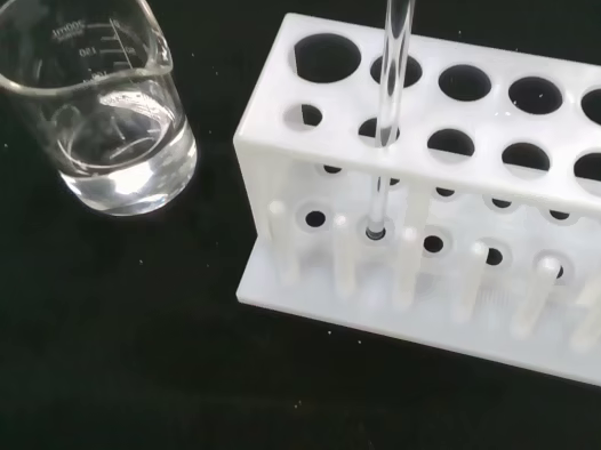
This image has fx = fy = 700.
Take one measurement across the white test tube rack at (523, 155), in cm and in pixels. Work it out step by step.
Real size ≈ 13.0 cm
Edges: (468, 353), (523, 54)
Size in the image = √((523 − 468)² + (353 − 54)²) = 304 px
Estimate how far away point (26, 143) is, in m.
0.37
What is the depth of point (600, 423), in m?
0.29
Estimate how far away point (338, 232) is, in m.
0.27
